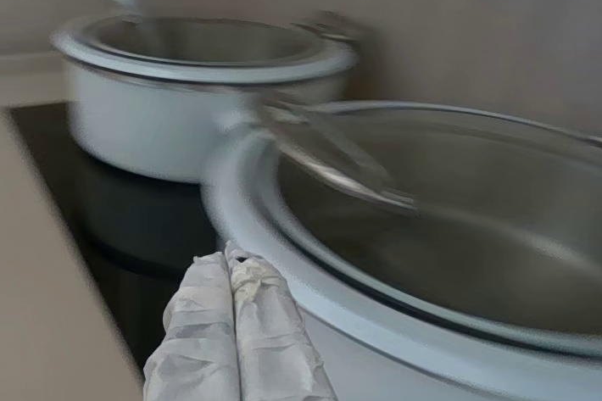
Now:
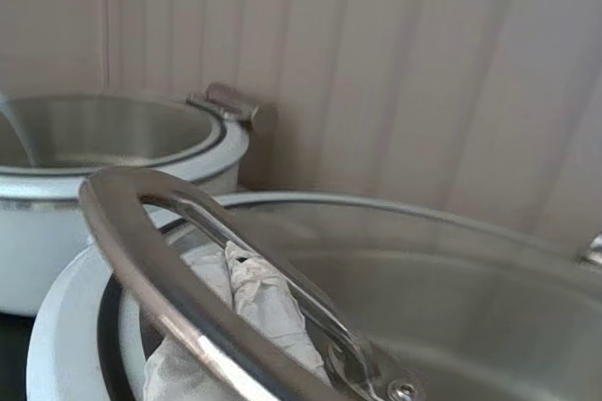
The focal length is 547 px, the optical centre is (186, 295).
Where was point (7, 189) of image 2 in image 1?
[164, 72]
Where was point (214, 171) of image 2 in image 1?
[321, 74]
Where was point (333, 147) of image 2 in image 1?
[419, 65]
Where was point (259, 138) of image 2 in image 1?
[364, 57]
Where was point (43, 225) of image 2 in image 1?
[186, 102]
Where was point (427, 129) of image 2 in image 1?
[498, 46]
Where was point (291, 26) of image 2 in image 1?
out of view
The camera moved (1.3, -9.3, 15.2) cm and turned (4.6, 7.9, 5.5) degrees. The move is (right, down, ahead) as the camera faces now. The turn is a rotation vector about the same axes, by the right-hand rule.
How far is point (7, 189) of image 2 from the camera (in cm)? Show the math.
Same point in image 1: (164, 72)
Lens distortion: small
With the camera's turn undone = (164, 72) rotated by (-4.6, -7.9, -5.5) degrees = (70, 125)
Disparity in y = 125 - 189 = -64 px
Pixels from centre = 125 - 295 = -170 px
Depth = (focal length × move down - pixels from centre × move ahead) / disparity = (547 × (-9.3) - (-170) × 15.2) / (-64) = (-5087.1 - (-2584)) / (-64) = -2503.1 / (-64) = 39.1 cm
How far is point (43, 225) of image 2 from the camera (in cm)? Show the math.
Same point in image 1: (186, 102)
Lens distortion: small
With the camera's turn undone = (186, 102) rotated by (-4.6, -7.9, -5.5) degrees = (95, 153)
Disparity in y = 153 - 225 = -72 px
Pixels from centre = 153 - 295 = -142 px
Depth = (focal length × move down - pixels from centre × move ahead) / disparity = (547 × (-9.3) - (-142) × 15.2) / (-72) = (-5087.1 - (-2158.4)) / (-72) = -2928.7 / (-72) = 40.7 cm
